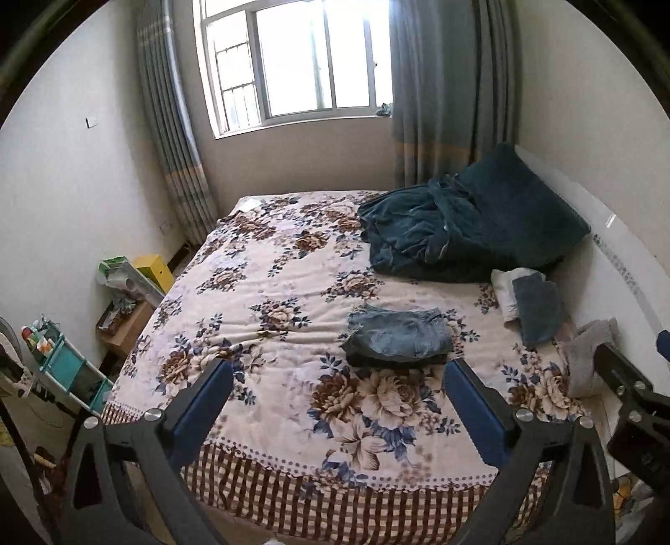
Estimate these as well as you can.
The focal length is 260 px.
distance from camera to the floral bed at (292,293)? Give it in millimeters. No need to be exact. 757 mm
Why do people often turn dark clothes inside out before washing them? It helps protect the outer side from fading and wear.
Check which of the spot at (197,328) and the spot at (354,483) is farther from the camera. the spot at (197,328)
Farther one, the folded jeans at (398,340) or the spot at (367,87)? the spot at (367,87)
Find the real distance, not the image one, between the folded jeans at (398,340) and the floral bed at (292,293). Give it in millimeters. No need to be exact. 350 mm
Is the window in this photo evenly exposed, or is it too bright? The window is too bright, so the view outside is mostly washed out.
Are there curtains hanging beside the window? Yes, grey-blue curtains hang on both sides of the window.
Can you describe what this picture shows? It shows a bedroom seen through a wide-angle camera, with a flower-patterned bed holding a dark teal blanket and some folded cloth items, a curtained window behind it, and dark gripper parts in the foreground.
